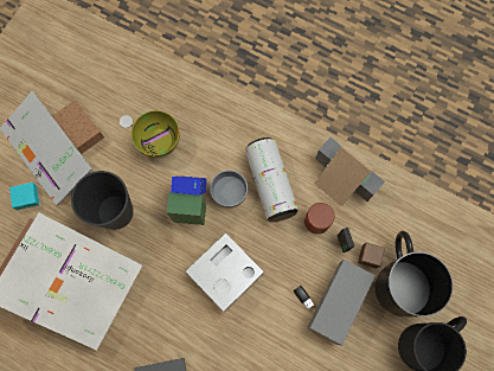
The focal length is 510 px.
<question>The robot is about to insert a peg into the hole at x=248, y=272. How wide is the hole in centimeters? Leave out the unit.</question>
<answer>1.9</answer>
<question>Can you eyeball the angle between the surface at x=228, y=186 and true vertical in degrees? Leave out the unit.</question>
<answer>90</answer>
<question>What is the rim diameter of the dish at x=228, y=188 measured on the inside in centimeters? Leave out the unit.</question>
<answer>5.9</answer>
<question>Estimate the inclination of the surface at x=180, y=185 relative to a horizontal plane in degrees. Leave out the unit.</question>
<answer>18</answer>
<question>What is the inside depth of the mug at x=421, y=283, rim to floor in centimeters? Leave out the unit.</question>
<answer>8.9</answer>
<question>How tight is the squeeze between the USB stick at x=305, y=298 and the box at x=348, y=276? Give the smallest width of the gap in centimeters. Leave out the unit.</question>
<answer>0.7</answer>
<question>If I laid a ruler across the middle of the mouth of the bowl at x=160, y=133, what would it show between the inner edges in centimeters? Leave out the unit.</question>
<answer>7.8</answer>
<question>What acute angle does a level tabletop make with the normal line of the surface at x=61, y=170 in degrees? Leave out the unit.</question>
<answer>67</answer>
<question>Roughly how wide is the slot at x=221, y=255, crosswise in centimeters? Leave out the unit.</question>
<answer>1.5</answer>
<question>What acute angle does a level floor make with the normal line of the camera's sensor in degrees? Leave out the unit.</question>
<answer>74</answer>
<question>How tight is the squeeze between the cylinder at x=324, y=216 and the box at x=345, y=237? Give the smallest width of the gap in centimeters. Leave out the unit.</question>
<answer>1.7</answer>
